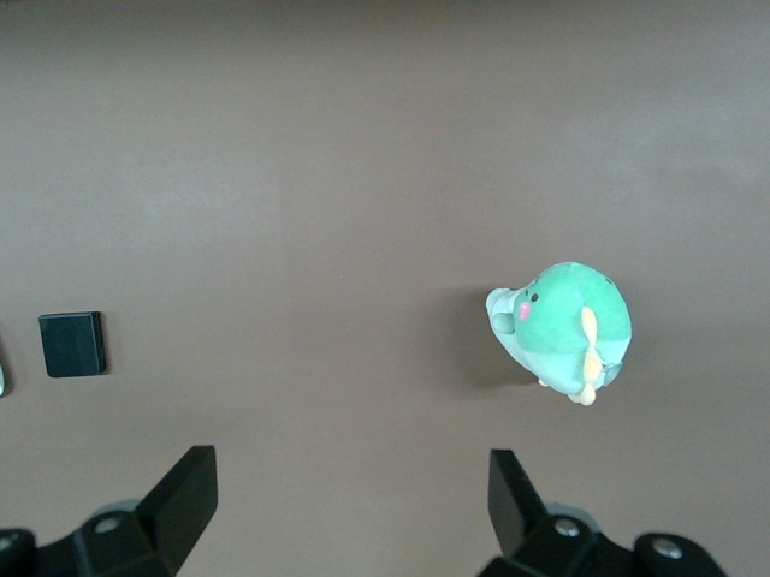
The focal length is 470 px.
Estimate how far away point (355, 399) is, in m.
0.611
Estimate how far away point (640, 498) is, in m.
0.608
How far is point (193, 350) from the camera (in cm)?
61.3
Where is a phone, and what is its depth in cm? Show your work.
Pixel: (73, 343)
Endpoints: (69, 313), (76, 376)
Apparent span = sqrt((76 - 69)^2 + (376 - 313)^2) = 63 px
Physical span: about 8.5 cm
Depth = focal length * physical span / apparent span = 470 * 8.5 / 63 = 63.4 cm
